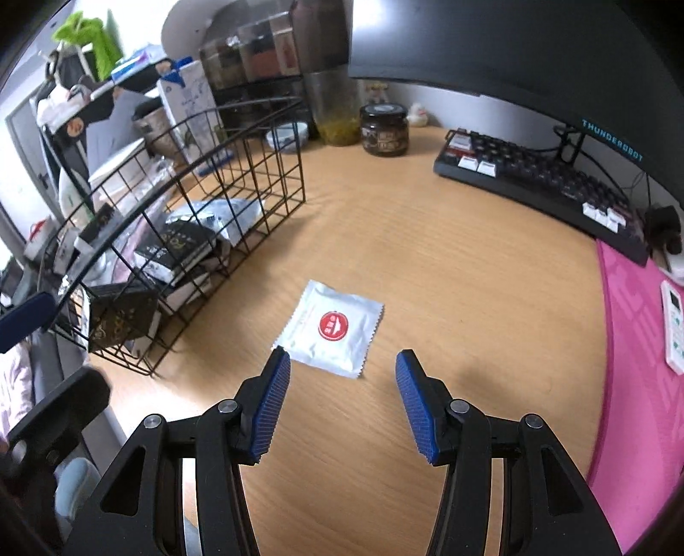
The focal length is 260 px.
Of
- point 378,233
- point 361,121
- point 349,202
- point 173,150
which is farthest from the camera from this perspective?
point 173,150

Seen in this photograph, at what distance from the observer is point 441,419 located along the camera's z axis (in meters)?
0.070

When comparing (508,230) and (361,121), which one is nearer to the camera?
(508,230)

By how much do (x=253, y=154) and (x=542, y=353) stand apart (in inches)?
18.70

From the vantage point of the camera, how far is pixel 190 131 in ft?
1.038

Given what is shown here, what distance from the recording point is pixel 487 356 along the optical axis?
0.524 ft

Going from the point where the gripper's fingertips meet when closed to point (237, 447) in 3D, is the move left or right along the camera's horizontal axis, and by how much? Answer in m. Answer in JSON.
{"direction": "left", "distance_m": 0.031}

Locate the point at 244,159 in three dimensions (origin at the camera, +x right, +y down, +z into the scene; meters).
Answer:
(-0.164, -0.218, 0.390)

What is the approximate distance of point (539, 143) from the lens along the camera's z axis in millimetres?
282

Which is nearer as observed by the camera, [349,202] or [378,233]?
[378,233]

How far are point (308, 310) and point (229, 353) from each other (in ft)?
0.236

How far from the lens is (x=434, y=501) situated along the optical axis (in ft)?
0.365

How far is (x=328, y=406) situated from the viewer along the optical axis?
157 mm

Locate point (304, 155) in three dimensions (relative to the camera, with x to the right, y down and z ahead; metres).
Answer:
(-0.055, -0.200, 0.361)

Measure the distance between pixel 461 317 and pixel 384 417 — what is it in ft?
0.298

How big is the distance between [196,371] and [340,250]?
16.2 centimetres

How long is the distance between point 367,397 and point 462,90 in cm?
27.9

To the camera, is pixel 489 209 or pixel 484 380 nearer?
pixel 484 380

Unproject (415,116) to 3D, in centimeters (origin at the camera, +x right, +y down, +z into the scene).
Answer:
(12.9, -29.7, 37.6)

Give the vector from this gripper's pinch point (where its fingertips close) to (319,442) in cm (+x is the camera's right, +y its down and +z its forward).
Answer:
(-1.4, 6.0, 1.5)

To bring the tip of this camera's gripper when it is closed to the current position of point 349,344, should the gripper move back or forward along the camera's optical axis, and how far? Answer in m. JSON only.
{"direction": "forward", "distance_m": 0.049}

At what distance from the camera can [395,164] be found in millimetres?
312

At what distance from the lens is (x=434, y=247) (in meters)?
0.222

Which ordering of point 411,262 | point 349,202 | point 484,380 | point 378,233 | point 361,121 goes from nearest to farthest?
1. point 484,380
2. point 411,262
3. point 378,233
4. point 349,202
5. point 361,121

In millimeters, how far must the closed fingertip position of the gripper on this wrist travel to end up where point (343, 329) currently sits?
55

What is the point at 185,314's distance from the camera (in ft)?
0.705
